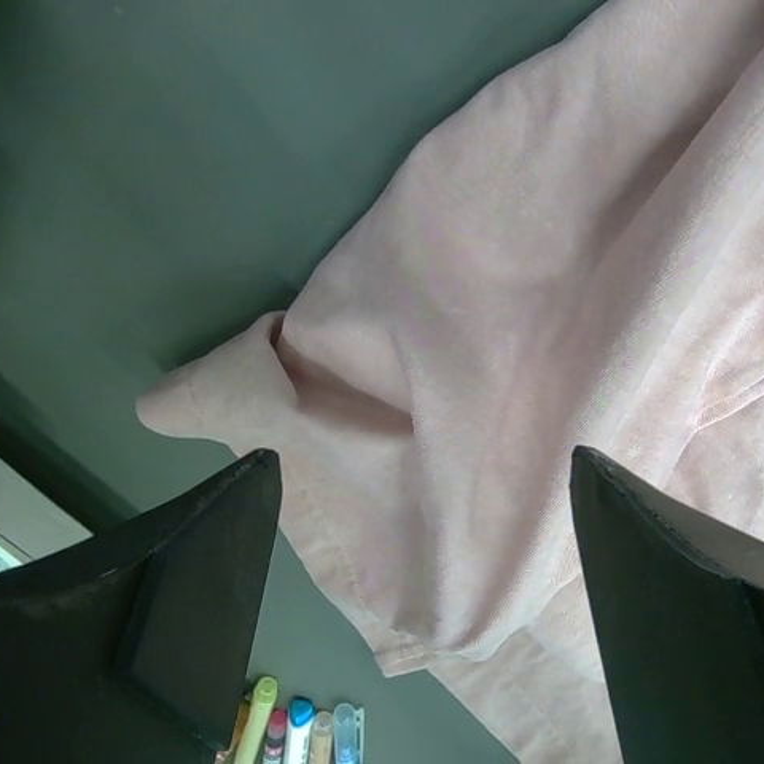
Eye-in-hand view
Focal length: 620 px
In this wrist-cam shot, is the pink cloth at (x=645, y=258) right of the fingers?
Yes

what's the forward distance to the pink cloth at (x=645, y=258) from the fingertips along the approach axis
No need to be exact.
6 cm

